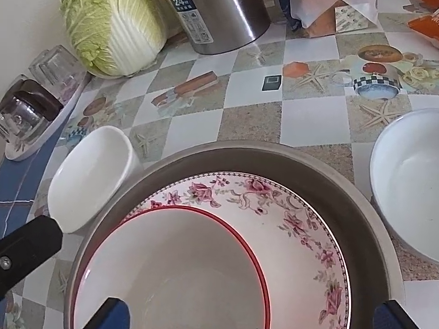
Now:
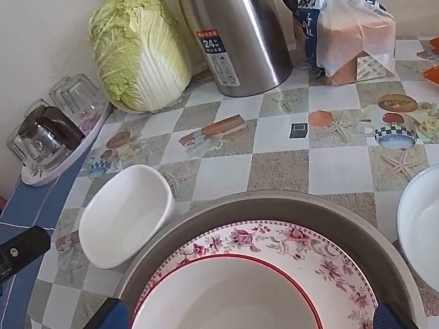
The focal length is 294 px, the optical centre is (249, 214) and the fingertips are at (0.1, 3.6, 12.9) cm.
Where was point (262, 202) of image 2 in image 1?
[223, 153]
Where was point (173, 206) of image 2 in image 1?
[135, 164]
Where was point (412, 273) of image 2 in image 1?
[388, 231]
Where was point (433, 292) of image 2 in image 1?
[417, 254]
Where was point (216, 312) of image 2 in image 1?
[167, 272]
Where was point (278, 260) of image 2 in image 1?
[238, 215]
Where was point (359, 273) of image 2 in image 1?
[324, 227]
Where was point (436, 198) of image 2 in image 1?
[418, 147]
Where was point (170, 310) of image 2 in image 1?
[119, 269]
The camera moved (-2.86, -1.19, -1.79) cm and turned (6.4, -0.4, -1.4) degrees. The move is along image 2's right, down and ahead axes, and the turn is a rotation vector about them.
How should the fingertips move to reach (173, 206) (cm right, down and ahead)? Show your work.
Match in image 1: (135, 164)
Lens distortion: too large to triangulate
Depth ≈ 26.6 cm
Right of the camera = (x - centre x) * depth / focal length = (173 - 249) * 26.6 / 294 = -6.9 cm
Down from the camera = (y - centre y) * depth / focal length = (206 - 214) * 26.6 / 294 = -0.7 cm
From the fingertips = (right, down, depth) - fingertips = (-6.9, -0.7, 26.6) - (0.1, 3.6, 12.9) = (-7.0, -4.3, 13.7) cm
Between the fingers? no
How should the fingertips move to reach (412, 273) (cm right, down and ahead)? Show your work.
Match in image 1: (388, 231)
Lens distortion: too large to triangulate
Depth ≈ 17.5 cm
Right of the camera ≈ 11.1 cm
Down from the camera ≈ 4.0 cm
From the fingertips = (right, down, depth) - fingertips = (11.1, 4.0, 17.5) - (0.1, 3.6, 12.9) = (11.0, 0.4, 4.6) cm
Between the fingers? no
